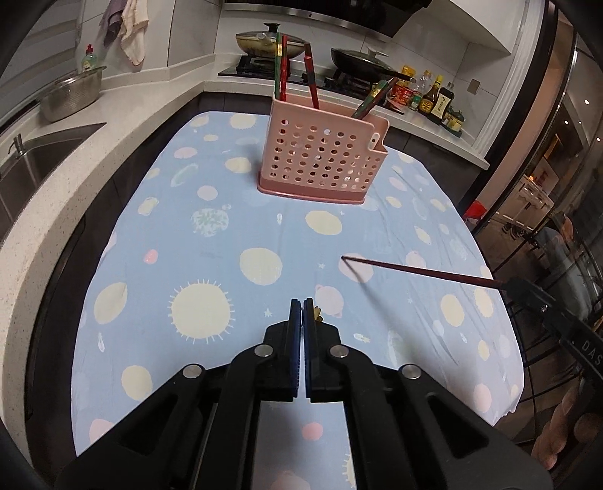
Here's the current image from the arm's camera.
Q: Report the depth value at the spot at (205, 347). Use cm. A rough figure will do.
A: 19 centimetres
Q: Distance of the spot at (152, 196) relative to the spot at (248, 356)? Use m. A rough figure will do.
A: 0.31 metres
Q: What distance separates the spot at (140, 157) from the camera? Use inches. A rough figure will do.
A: 14 inches
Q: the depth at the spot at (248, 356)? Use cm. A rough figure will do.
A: 7 centimetres
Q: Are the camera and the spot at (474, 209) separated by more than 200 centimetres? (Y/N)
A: N
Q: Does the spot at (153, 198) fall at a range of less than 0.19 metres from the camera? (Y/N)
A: N
